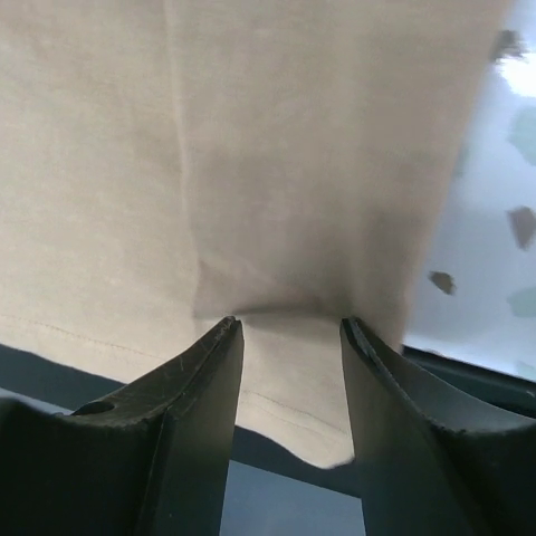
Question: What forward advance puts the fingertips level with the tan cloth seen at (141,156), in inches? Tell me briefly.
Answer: Approx. 1.1 inches.

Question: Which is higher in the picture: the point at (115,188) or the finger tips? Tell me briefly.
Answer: The point at (115,188) is higher in the picture.

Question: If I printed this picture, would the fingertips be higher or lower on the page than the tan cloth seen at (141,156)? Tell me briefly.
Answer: In the picture, the fingertips appear lower than the tan cloth seen at (141,156).

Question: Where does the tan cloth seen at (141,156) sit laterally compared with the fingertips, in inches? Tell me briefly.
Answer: Should be 1.7 inches to the left.

